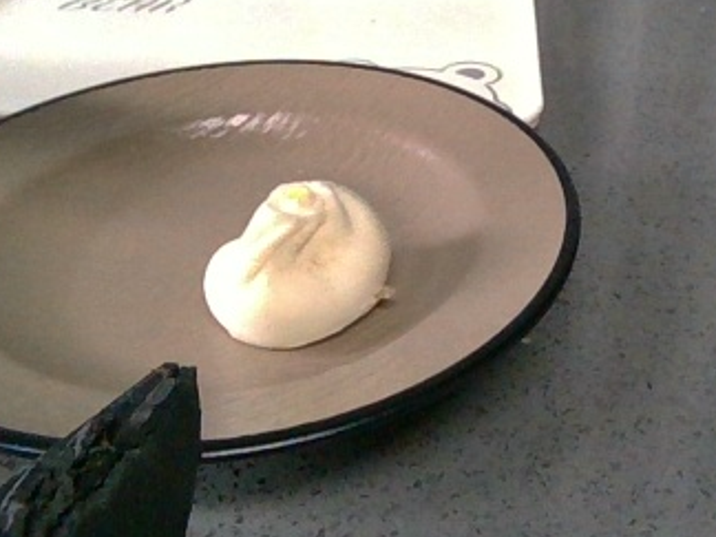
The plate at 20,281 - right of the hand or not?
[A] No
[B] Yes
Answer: [A]
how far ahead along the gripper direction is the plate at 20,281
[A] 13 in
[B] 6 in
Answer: [B]
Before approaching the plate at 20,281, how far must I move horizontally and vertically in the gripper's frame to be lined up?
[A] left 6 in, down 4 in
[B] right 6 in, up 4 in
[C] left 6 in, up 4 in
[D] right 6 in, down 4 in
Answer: [A]
